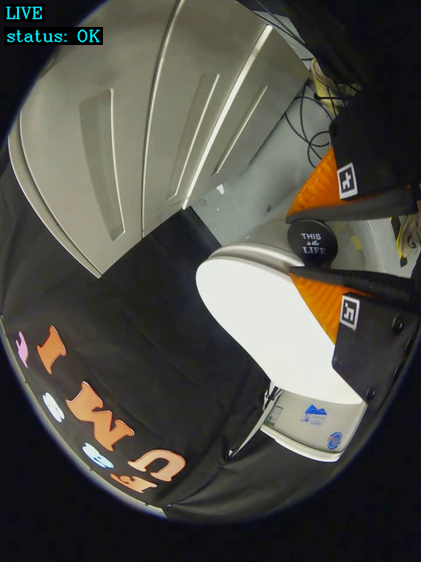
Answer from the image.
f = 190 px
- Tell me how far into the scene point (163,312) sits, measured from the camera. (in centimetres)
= 82.9
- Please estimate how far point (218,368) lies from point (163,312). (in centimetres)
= 42.7
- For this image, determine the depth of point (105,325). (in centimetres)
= 67.9
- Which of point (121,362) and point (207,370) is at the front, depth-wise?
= point (121,362)
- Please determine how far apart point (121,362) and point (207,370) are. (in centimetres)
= 46.2
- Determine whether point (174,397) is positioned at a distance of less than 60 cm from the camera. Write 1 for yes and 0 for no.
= 0
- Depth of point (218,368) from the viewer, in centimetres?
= 92.2
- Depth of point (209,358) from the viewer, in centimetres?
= 90.8
